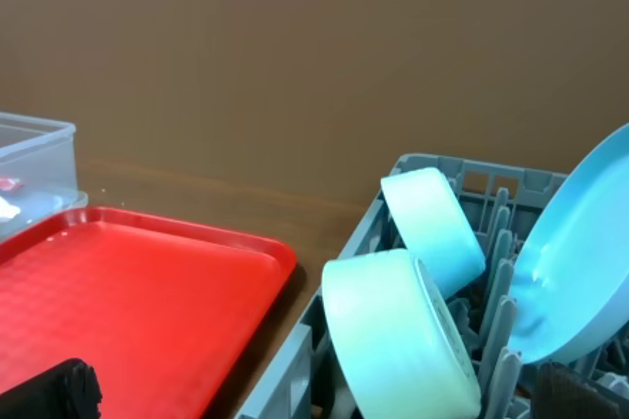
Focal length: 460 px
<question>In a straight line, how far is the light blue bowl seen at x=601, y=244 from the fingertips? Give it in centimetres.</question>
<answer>The fingertips are 32.5 centimetres from the light blue bowl seen at x=601, y=244.</answer>
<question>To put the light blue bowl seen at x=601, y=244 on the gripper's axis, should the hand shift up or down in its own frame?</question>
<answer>In the end effector's frame, the vertical direction toward the light blue bowl seen at x=601, y=244 is down.</answer>
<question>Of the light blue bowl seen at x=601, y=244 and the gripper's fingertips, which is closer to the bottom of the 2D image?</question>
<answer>The gripper's fingertips are closer to the bottom edge than the light blue bowl seen at x=601, y=244.</answer>
